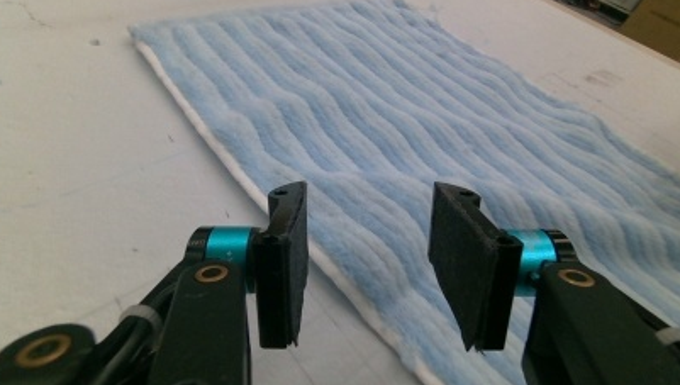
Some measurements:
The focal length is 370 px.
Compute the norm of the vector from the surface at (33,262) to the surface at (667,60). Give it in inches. 23.9 in
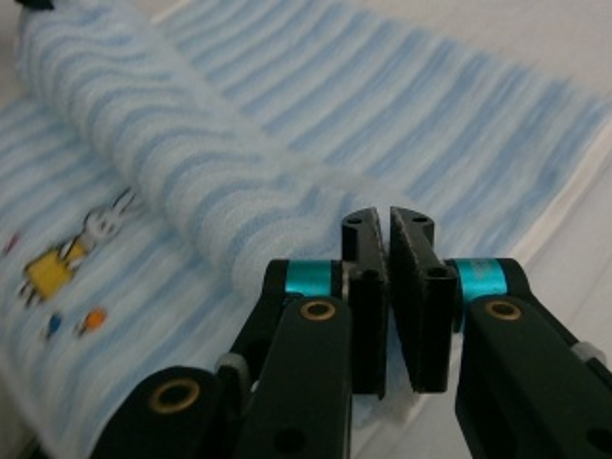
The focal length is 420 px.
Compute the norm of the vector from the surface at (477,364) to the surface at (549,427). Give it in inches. 0.8 in
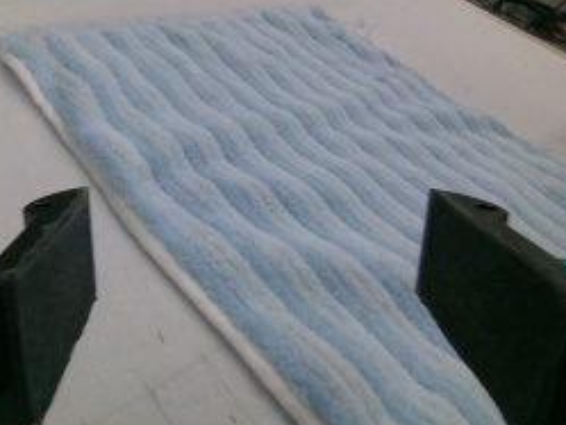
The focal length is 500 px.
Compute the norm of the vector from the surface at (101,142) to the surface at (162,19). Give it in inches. 5.6 in
